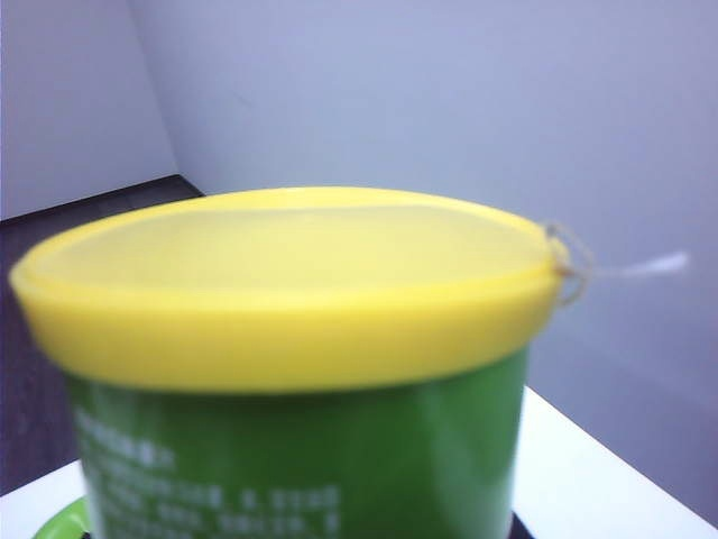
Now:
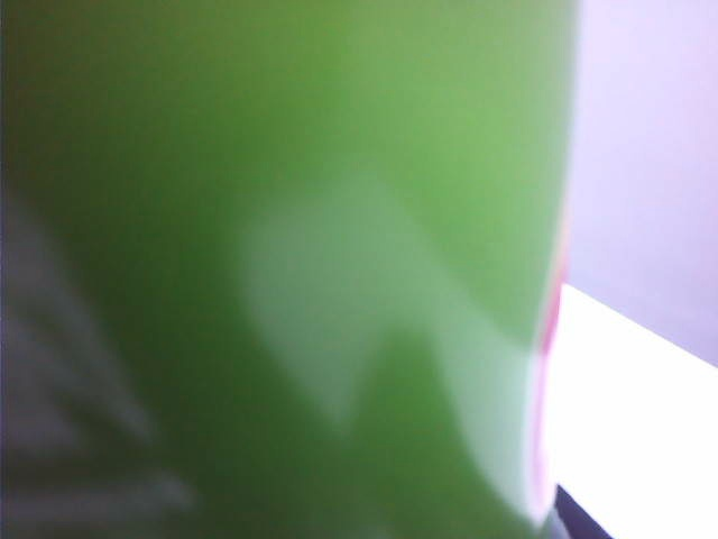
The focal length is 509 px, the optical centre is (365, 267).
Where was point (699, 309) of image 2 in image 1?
[675, 378]
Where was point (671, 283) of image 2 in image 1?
[647, 351]
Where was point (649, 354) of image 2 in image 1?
[599, 465]
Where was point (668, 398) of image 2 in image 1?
[612, 516]
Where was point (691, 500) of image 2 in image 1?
out of view
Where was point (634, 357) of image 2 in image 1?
[585, 468]
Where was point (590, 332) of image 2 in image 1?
[546, 437]
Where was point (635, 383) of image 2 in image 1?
[583, 498]
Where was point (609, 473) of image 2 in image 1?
out of view
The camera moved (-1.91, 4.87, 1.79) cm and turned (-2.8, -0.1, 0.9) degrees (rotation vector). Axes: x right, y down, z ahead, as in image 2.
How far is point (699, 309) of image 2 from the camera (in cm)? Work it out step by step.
Same point in image 1: (675, 378)
Lens distortion: small
With the camera's turn undone = (675, 378) rotated by (2.8, 0.1, -0.9) degrees = (675, 347)
Disparity in y = 347 − 309 = 38 px
Pixels from centre = 347 − 267 = 80 px
Depth = (focal length × move down − pixels from centre × move ahead) / disparity = (509 × 4.87 − 80 × 1.79) / 38 = (2478.83 − 143.2) / 38 = 2335.63 / 38 = 61.5 cm
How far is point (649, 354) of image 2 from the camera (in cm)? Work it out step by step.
Same point in image 1: (599, 465)
Lens distortion: small
With the camera's turn undone = (599, 465) rotated by (2.8, 0.1, -0.9) degrees = (599, 433)
Disparity in y = 433 − 354 = 79 px
Pixels from centre = 433 − 267 = 166 px
Depth = (focal length × move down − pixels from centre × move ahead) / disparity = (509 × 4.87 − 166 × 1.79) / 79 = (2478.83 − 297.14) / 79 = 2181.69 / 79 = 27.6 cm
